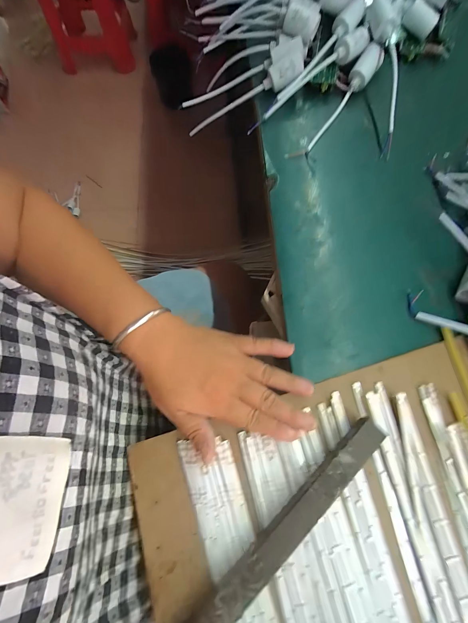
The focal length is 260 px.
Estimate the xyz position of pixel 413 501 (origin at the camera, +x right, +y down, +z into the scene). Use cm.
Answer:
(15.0, 15.9, 22.0)

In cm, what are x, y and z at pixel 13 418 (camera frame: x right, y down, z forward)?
(-11.4, 5.5, 13.6)

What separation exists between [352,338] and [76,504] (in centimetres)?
25.6

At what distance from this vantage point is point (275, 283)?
0.314 meters

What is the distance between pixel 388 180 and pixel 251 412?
321 millimetres

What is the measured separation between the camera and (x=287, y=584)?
0.202 meters

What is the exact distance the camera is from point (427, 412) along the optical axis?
23.9 cm

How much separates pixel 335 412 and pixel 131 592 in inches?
8.64

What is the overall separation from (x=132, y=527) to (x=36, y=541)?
126 millimetres

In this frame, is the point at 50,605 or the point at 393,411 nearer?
the point at 50,605

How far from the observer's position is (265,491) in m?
0.221

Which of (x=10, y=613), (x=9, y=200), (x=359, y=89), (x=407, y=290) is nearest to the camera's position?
(x=10, y=613)

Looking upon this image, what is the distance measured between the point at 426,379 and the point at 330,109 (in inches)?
14.29

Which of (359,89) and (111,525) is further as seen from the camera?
(359,89)

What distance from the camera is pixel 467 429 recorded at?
23.0cm

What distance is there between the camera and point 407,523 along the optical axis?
8.49 inches

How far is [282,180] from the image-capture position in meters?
0.328

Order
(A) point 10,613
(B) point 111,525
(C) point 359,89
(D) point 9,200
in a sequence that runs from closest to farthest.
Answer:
1. (A) point 10,613
2. (B) point 111,525
3. (D) point 9,200
4. (C) point 359,89

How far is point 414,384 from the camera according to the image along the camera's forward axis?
0.816 ft

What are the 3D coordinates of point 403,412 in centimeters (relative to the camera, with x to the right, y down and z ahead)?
(15.2, 9.0, 23.5)

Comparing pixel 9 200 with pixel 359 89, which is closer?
pixel 9 200

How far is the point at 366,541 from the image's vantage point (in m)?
0.213

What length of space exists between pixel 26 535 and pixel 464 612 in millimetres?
309
